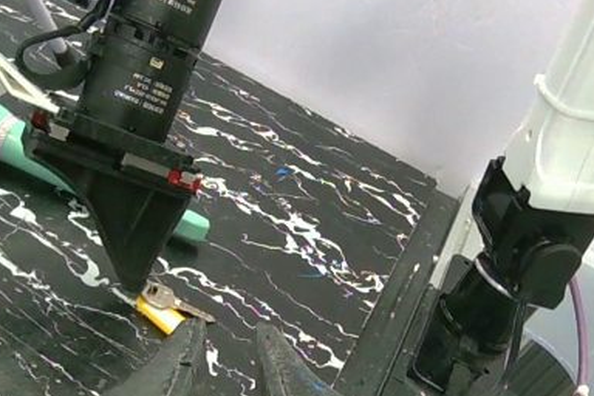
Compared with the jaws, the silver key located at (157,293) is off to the left.
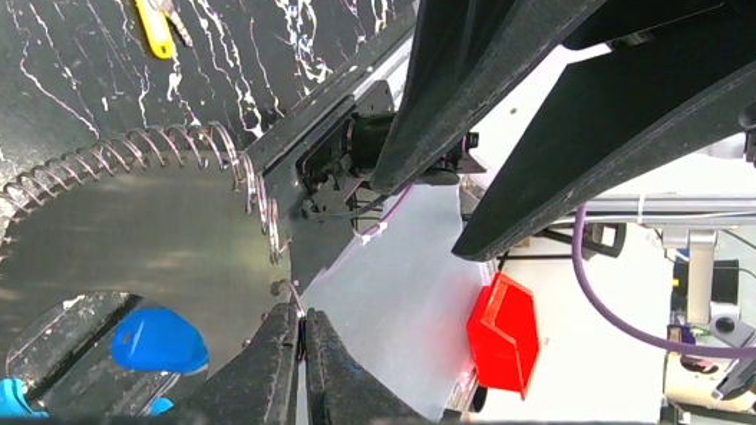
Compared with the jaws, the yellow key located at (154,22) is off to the left.
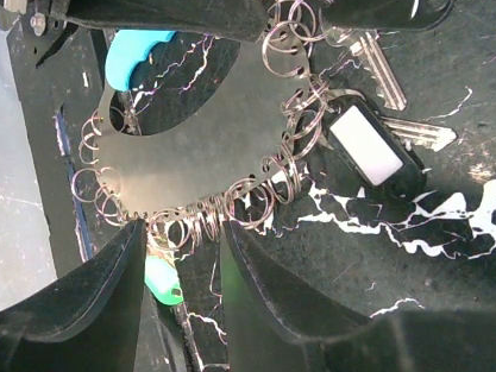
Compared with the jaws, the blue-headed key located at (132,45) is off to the left.
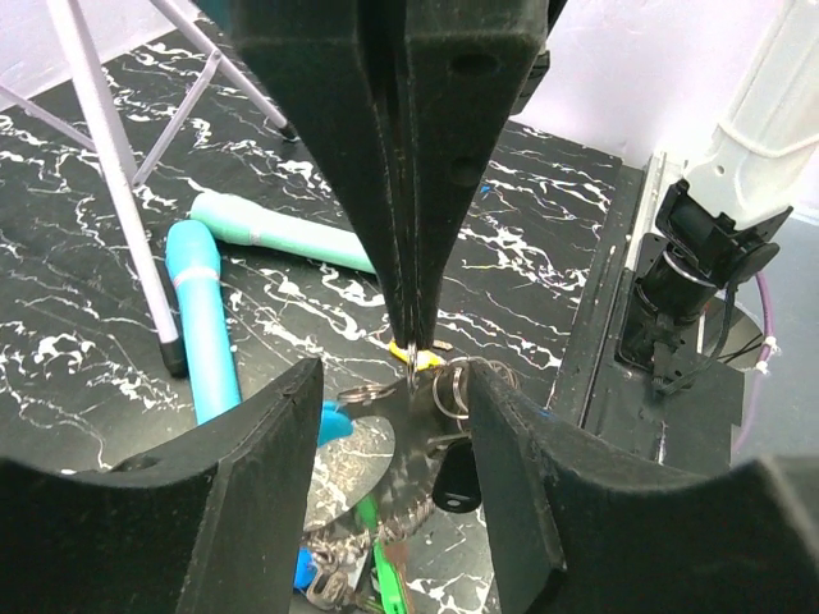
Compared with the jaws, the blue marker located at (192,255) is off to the left.
